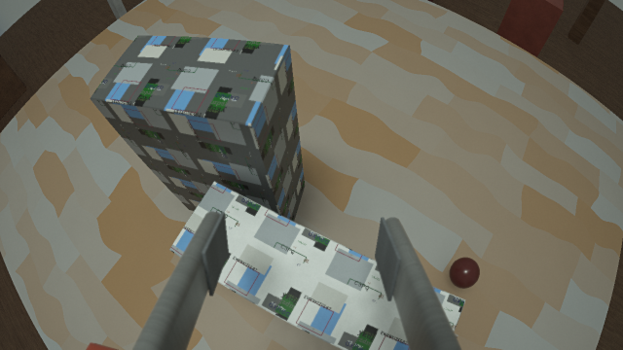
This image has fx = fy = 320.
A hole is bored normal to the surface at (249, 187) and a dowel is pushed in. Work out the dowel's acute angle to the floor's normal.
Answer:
90 deg
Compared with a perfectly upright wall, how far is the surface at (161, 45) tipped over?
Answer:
90 deg
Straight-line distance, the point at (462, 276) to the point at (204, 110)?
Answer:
0.328 m
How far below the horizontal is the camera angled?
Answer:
63 deg
